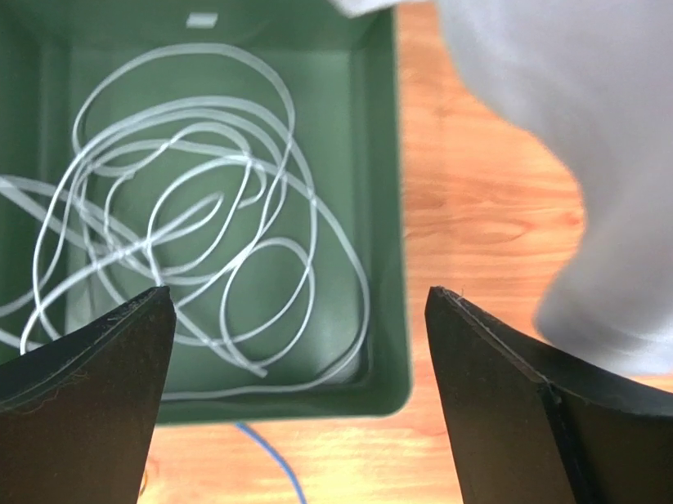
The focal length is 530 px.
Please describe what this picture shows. Two dark gripper fingers are seen above a green bin with loops of white cable in it, on a wooden surface with a blurry white object at the right.
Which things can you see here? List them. There is a green bin, a tangled white cable, a blurry white object, part of a blue cord, two dark gripper fingers and a wooden surface.
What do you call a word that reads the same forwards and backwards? A palindrome
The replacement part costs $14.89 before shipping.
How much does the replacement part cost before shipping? $14.89
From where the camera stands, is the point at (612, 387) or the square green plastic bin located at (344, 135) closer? The point at (612, 387).
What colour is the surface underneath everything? It is a light orange-brown.
